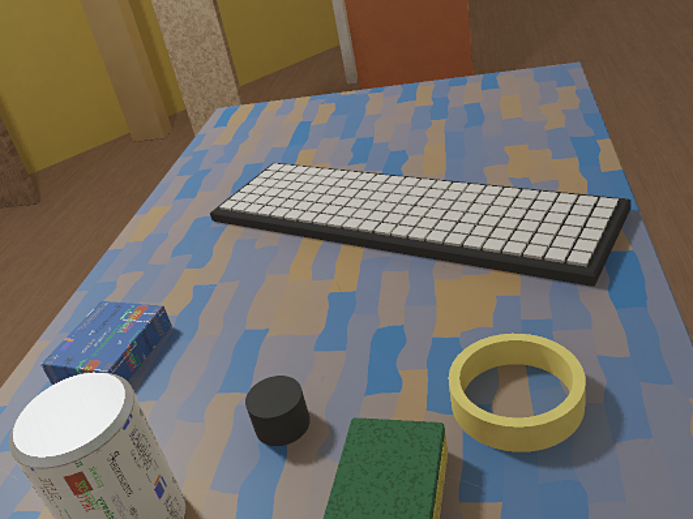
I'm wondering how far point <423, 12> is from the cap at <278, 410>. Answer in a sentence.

The distance is about 247.9 centimeters.

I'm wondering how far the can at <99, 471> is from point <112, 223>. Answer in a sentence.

The distance is about 233.0 centimeters.

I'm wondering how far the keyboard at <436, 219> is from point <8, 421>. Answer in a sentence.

The distance is about 43.0 centimeters.

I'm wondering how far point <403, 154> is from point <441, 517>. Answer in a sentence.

The distance is about 52.5 centimeters.

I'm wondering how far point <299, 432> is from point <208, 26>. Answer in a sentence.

The distance is about 170.9 centimeters.

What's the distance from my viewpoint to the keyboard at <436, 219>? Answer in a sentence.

Its depth is about 67.9 centimeters.

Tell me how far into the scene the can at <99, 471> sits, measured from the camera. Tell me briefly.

Roughly 37.7 centimeters from the viewpoint.

